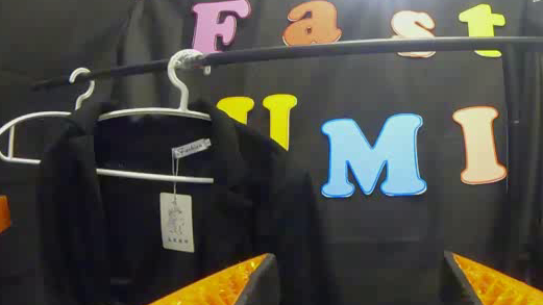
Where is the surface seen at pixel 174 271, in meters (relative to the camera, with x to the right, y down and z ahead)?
(-0.149, 0.192, 0.442)

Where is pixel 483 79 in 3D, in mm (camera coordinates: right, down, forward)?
(703, -274, 935)

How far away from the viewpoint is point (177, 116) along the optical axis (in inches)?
17.31

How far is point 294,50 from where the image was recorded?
14.89 inches

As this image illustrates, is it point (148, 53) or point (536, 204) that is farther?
point (148, 53)

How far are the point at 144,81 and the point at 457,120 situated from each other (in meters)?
1.181

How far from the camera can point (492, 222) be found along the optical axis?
2.815ft

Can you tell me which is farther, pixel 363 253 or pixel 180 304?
pixel 363 253

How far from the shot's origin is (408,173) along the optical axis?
957 millimetres

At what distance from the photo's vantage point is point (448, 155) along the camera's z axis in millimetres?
930

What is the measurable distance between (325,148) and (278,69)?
0.367 m

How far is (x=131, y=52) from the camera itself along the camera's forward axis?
1326mm

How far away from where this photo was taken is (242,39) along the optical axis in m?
1.218

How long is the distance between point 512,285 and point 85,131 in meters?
0.417

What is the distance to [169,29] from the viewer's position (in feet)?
4.236

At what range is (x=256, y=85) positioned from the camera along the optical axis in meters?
1.159

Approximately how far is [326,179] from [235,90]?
48.3 cm

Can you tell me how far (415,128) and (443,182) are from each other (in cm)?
21.6

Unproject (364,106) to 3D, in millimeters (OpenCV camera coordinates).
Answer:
(297, -167, 1040)

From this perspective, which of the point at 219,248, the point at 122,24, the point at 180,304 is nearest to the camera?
the point at 180,304

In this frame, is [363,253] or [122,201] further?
[363,253]

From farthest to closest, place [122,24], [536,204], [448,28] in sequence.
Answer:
[122,24] → [448,28] → [536,204]

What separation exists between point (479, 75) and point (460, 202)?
501 mm
